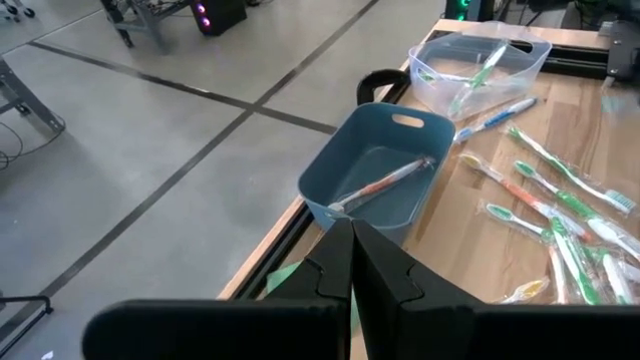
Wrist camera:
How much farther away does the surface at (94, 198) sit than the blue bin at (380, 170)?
roughly 1.33 meters
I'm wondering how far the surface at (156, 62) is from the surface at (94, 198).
roughly 1.62 meters
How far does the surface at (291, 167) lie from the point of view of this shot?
roughly 1.75 meters
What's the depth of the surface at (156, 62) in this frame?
roughly 2.93 meters
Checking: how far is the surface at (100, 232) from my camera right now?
roughly 1.63 meters
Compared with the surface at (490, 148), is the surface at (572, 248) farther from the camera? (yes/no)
no
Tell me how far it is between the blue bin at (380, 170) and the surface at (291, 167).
roughly 1.29 meters
